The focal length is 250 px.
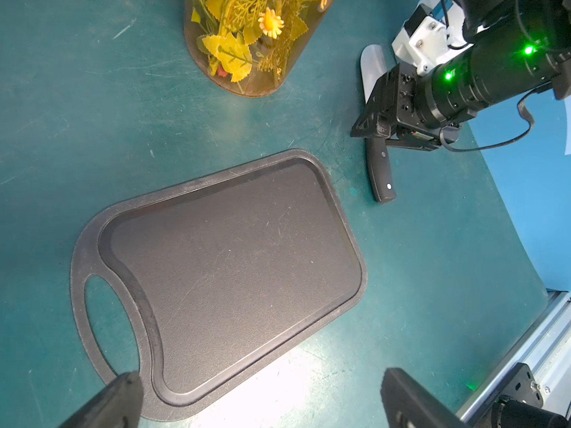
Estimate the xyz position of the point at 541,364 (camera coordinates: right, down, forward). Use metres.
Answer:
(0.429, 0.238, 0.451)

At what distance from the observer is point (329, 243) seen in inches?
12.80

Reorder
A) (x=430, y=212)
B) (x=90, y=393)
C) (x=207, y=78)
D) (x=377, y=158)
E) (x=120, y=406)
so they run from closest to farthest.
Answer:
(x=120, y=406) < (x=90, y=393) < (x=207, y=78) < (x=377, y=158) < (x=430, y=212)

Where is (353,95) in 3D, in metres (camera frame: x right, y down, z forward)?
(0.101, -0.167, 0.395)

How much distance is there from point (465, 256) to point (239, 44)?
44.3cm

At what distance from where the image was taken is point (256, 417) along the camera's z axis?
248mm

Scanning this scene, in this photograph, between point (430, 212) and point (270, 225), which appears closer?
point (270, 225)

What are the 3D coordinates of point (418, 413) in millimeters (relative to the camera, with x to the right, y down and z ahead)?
(37, 53, 73)

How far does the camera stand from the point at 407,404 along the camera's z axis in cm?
7.7

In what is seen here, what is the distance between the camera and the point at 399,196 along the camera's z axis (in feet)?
1.291

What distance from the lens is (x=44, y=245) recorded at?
0.202 m

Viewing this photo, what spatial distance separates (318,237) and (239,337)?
0.145m

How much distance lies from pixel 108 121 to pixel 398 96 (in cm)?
30.9

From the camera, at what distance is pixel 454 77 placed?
0.844ft

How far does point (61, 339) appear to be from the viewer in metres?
0.194

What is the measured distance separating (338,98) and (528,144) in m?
0.341

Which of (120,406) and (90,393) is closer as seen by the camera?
(120,406)

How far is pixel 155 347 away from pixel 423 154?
458 millimetres

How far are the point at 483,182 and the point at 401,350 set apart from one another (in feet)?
1.100

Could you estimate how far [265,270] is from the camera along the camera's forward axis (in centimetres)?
28.2

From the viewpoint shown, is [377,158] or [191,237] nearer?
[191,237]

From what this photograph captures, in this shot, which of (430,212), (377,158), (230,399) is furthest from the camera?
(430,212)

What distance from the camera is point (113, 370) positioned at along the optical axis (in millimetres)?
205
